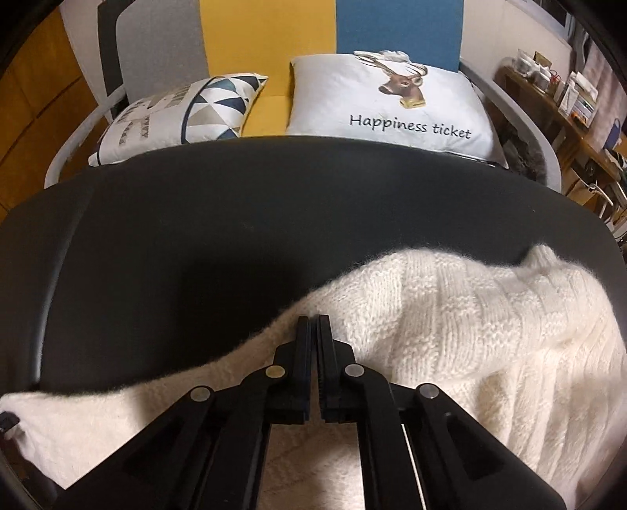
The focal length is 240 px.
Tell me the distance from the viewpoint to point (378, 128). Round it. 44 centimeters
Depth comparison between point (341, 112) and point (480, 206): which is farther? point (341, 112)
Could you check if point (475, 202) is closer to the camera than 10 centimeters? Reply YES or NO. NO
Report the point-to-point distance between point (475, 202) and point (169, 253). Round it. 26 centimeters
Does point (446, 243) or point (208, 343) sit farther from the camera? point (446, 243)
